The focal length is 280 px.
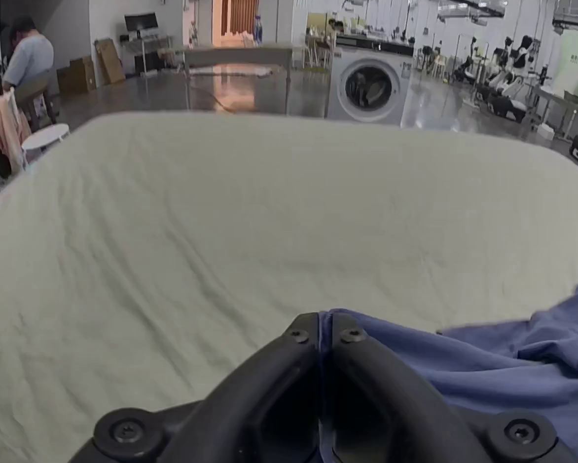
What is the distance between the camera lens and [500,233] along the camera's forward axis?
0.43m

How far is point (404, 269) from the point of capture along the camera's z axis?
0.37m

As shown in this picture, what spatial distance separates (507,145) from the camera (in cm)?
80.5

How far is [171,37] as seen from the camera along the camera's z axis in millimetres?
4875

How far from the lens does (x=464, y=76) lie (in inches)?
225.96

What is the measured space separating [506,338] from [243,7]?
24.500 ft

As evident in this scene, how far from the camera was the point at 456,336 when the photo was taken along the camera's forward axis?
28.5 cm

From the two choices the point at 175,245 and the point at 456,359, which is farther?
the point at 175,245

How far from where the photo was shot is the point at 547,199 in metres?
0.52

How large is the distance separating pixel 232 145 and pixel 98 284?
44.7cm

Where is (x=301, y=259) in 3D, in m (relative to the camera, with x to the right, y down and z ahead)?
(0.016, 0.039, 0.386)

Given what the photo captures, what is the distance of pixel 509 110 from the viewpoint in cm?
330.5

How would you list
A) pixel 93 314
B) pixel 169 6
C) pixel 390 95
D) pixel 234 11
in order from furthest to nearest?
pixel 234 11 → pixel 169 6 → pixel 390 95 → pixel 93 314

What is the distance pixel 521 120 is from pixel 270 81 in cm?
435.6

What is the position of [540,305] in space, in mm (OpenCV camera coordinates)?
(372, 129, 300)

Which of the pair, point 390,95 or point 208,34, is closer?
point 390,95

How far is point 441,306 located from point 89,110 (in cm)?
417.2

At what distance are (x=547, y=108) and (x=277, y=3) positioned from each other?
246.00 inches

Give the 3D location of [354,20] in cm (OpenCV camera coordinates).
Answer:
(160.7, -550.7, 577.9)

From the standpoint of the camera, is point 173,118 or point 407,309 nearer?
point 407,309

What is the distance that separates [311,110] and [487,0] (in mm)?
7387

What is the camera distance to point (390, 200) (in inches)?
19.80

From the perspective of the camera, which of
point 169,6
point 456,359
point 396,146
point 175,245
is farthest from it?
point 169,6
